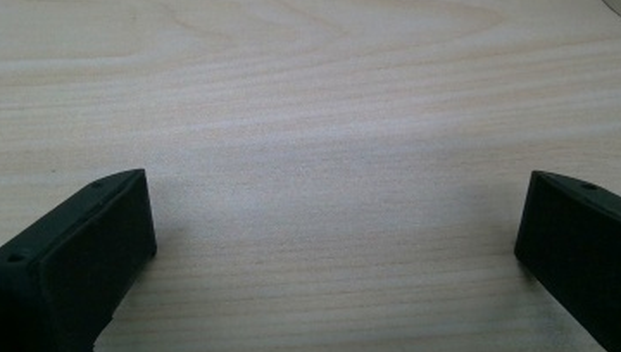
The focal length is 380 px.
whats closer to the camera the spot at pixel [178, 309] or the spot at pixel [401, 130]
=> the spot at pixel [178, 309]
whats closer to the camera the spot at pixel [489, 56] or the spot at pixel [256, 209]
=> the spot at pixel [256, 209]
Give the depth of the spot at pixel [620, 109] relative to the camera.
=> ~0.122 m
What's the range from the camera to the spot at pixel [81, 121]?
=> ~0.114 m
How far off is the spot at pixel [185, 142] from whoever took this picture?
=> ~0.112 m
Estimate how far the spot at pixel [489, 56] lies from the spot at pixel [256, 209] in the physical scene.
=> ~0.097 m
